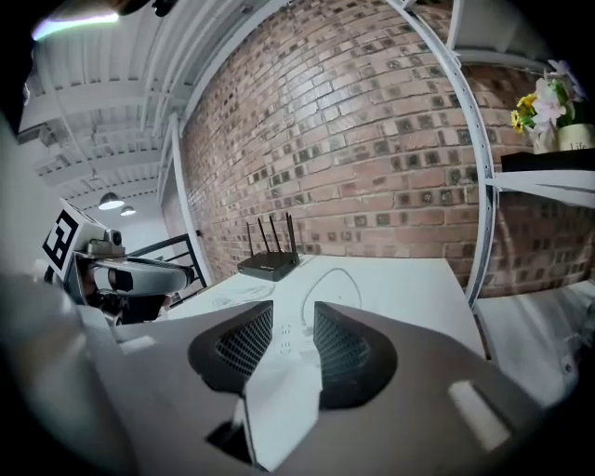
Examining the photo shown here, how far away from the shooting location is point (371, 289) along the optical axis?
33.5cm

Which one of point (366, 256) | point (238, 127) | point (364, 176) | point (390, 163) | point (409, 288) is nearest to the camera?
point (409, 288)

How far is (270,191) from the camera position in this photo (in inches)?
28.12

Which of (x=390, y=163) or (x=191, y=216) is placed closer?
(x=390, y=163)

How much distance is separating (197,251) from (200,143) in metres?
1.144

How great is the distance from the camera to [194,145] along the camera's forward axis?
3.805ft

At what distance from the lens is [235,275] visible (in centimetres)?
59.6

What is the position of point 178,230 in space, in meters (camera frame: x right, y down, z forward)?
(-2.498, -0.057, 2.523)

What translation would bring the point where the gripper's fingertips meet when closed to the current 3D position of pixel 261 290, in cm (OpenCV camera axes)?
(-10.4, 14.0, 33.5)

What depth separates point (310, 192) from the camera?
0.585 m

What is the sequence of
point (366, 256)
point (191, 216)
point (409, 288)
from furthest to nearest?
point (191, 216) → point (366, 256) → point (409, 288)

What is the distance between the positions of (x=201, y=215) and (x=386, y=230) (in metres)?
1.712

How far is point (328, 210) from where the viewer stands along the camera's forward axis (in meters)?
0.558

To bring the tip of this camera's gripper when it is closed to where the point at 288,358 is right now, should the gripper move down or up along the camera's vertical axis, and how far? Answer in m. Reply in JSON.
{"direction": "down", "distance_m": 0.163}

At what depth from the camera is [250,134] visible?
0.682 metres

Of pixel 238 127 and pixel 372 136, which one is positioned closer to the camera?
pixel 372 136

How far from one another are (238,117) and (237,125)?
5.0 centimetres

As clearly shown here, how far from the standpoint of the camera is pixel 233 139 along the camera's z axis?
776 millimetres

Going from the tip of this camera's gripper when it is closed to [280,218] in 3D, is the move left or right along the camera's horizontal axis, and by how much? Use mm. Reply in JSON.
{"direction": "left", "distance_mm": 70}

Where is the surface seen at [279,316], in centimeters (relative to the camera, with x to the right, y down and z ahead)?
(-3.9, 20.7, 31.5)

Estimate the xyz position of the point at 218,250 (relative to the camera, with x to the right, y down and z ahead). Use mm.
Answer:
(-794, 186, 1356)

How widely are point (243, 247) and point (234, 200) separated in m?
0.360

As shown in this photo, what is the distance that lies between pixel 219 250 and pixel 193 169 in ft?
3.130

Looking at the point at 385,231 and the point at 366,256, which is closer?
the point at 385,231

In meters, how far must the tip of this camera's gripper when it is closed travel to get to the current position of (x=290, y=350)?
0.189

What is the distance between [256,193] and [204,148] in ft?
2.836

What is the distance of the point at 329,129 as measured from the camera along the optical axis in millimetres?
455
